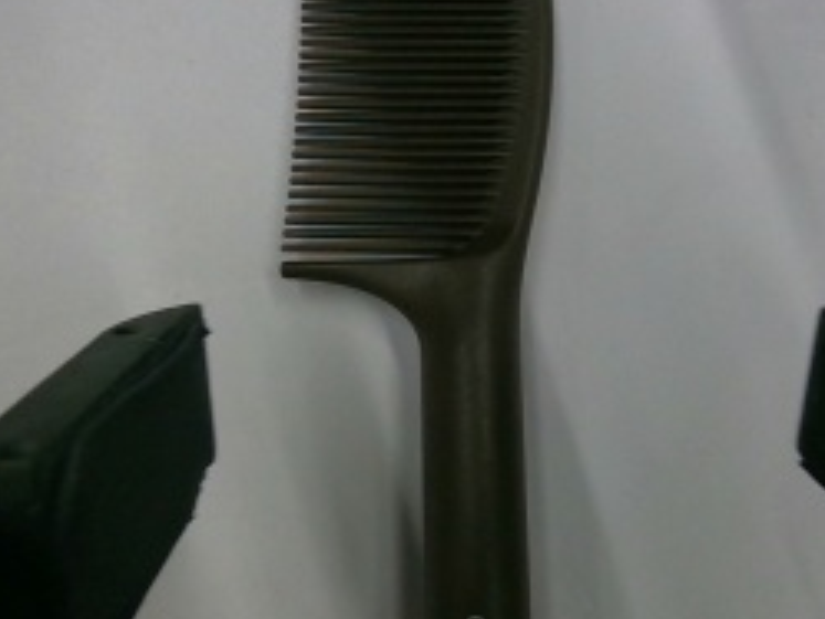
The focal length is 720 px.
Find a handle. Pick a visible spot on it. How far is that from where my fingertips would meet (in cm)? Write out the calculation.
Where the fingertips would meet: pixel (502, 338), depth ≈ 11.2 cm
Handle: pixel (475, 445), depth ≈ 12.7 cm
Ahead = object depth - fingertip depth = 12.7 - 11.2 = 1.5 cm
Right of the fingertips ≈ -0.4 cm
Down from the fingertips ≈ 2.0 cm
Straight-line distance = sqrt(ahead^2 + right^2 + down^2) = sqrt(1.5^2 + (-0.4)^2 + 2.0^2) = 2.5 cm
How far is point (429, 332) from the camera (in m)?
0.134
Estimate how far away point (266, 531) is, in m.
0.135
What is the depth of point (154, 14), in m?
0.147
